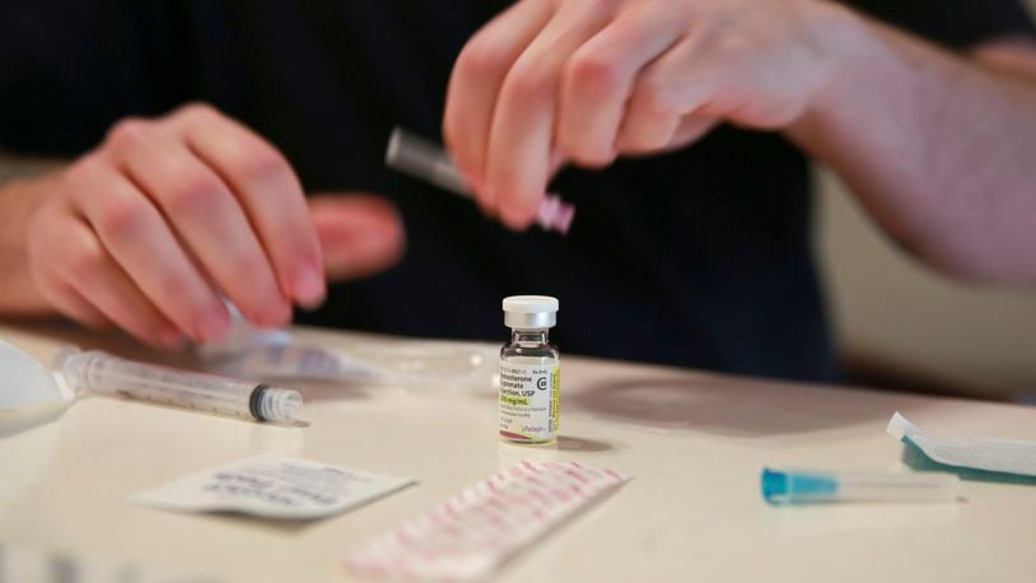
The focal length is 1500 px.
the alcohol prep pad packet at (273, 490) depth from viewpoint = 0.34 metres
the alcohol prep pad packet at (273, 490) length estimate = 0.06 metres
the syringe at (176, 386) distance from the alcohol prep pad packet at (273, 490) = 0.09 metres
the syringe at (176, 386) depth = 0.41 metres
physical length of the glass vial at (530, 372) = 0.04 metres
